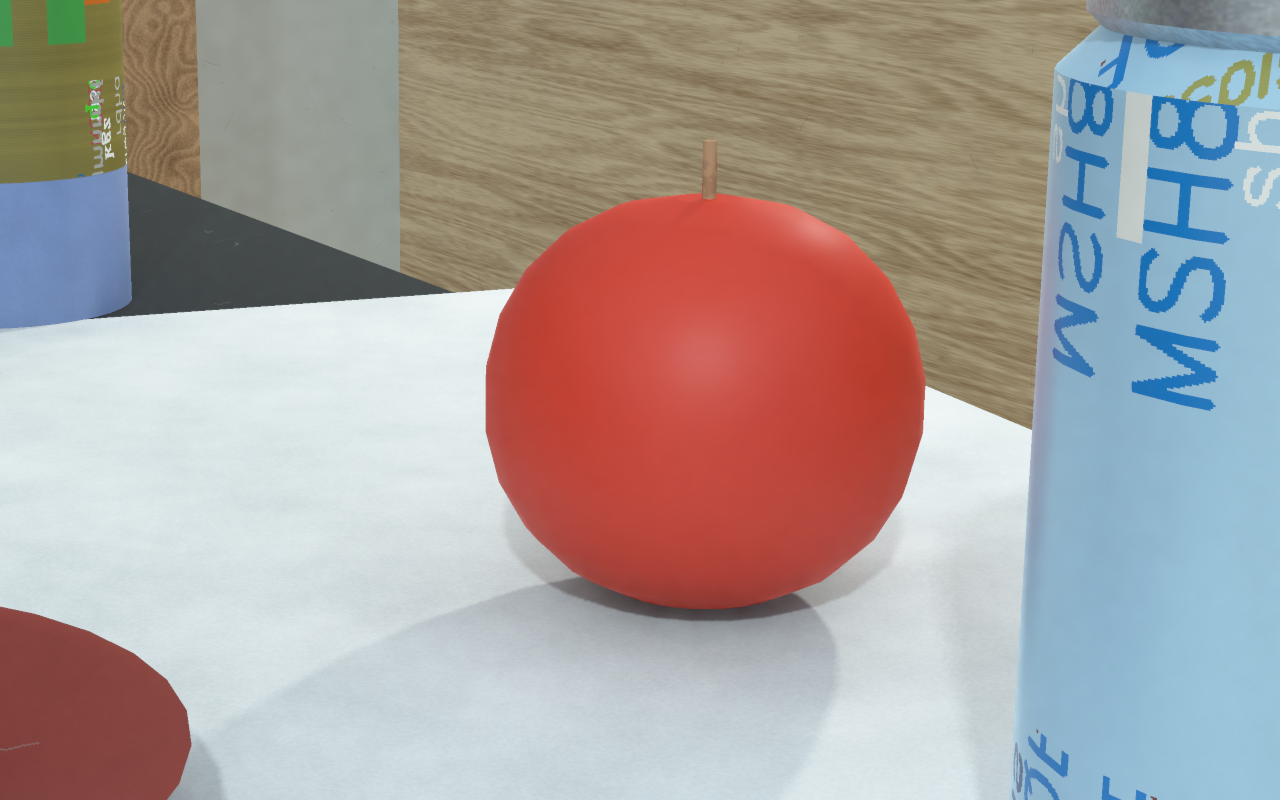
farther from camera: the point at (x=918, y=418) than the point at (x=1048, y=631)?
yes
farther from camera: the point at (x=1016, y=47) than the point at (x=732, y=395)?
yes
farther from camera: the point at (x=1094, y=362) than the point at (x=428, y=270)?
no
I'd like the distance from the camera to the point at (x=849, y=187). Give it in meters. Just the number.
1.072
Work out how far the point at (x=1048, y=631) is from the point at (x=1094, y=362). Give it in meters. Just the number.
0.035
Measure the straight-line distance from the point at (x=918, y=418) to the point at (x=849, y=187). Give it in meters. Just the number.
0.684
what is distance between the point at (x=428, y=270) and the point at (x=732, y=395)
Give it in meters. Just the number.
1.089
